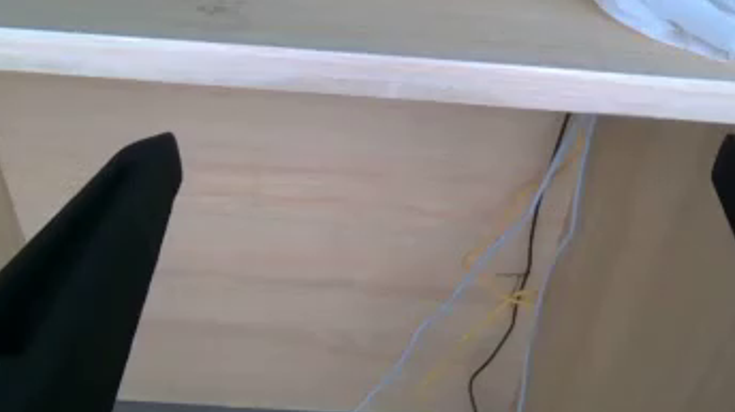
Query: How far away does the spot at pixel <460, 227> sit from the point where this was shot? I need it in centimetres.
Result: approximately 94.0 cm
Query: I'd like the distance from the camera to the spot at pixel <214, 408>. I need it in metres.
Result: approximately 1.204 m
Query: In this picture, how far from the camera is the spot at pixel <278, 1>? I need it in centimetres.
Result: approximately 30.3 cm
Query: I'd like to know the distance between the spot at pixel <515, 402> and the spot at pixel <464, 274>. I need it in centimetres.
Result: approximately 27.3 cm
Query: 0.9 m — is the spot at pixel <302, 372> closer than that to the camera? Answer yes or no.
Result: no
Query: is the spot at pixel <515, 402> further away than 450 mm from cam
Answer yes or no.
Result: yes
